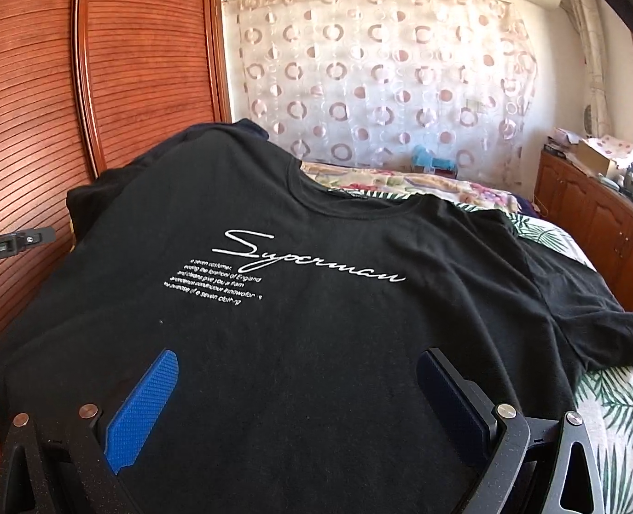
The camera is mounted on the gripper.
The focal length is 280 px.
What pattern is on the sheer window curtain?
Circles and rings

Camera-to-pixel x=388, y=129 range? Reply in plain English.
The camera is 187.1 cm from pixel x=388, y=129.

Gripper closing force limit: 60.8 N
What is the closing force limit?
60.8 N

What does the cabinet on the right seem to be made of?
It seems to be made of reddish-brown wood.

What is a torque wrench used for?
It is used to tighten bolts or nuts to a set torque.

Where along the depth axis is the black T-shirt near x=322, y=324, counting from the camera? Reply in plain English.
20.2 cm from the camera.

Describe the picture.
A black T-shirt with white lettering is held spread out over a bed in a bedroom, with gripper fingers in the foreground.

am i right that the curtain near x=368, y=71 is further from camera than pixel x=422, y=334
yes

